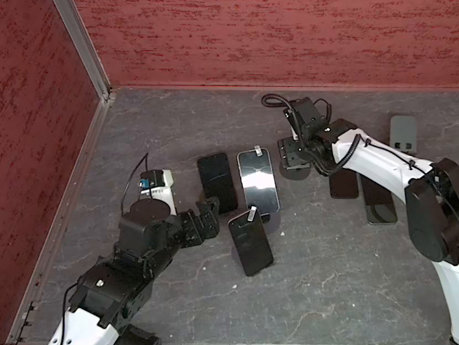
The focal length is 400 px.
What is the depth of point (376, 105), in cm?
120.1
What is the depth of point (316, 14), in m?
1.050
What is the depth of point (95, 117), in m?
1.225
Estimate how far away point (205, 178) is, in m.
0.911
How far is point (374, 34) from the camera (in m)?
1.107
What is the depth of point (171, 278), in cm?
87.0
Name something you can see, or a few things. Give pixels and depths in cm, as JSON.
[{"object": "grey stand wooden base", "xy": [403, 128], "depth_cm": 103.8}]
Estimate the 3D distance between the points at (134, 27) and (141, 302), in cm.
76.8
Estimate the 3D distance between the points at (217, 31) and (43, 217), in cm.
63.5
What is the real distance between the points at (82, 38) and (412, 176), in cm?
94.1
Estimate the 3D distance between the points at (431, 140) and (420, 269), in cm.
37.5
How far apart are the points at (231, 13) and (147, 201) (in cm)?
61.0
